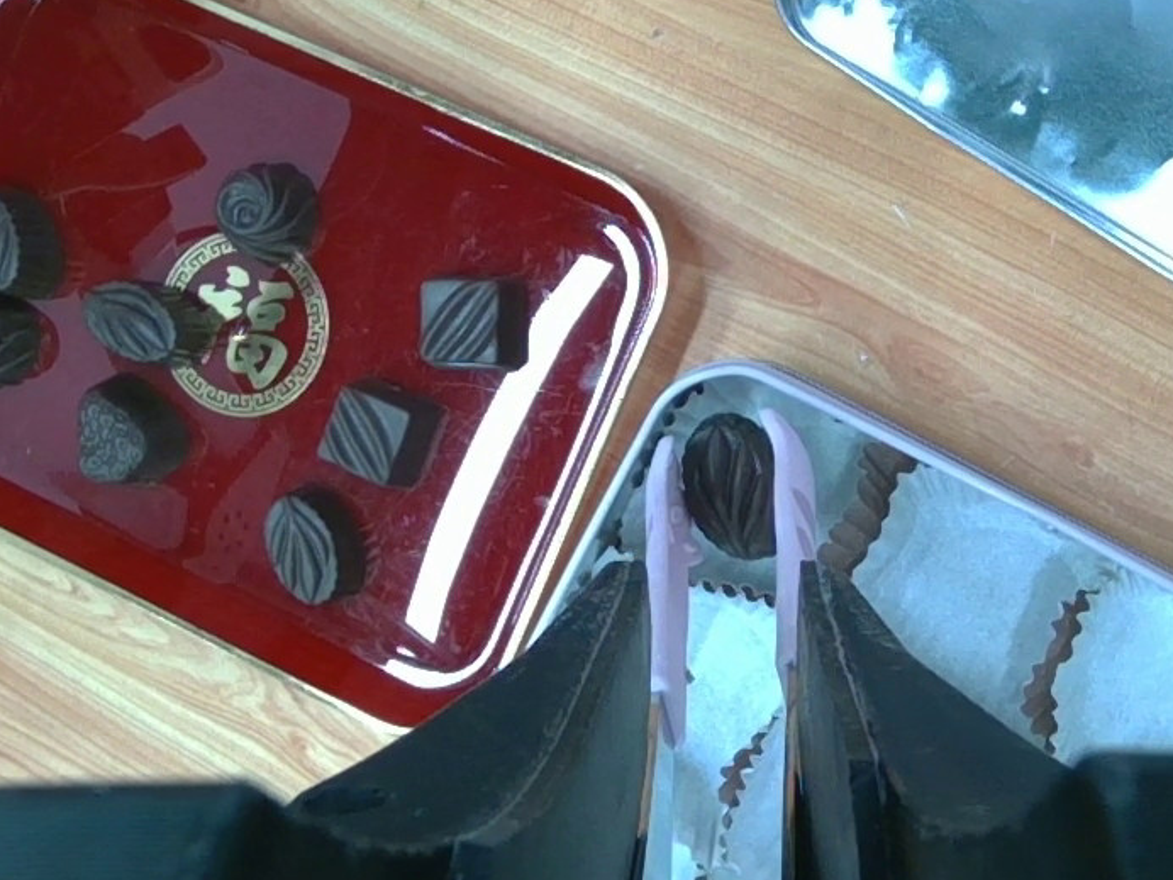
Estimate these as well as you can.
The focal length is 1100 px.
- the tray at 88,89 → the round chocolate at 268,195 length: 78 millimeters.
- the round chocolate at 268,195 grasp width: 27 millimeters.
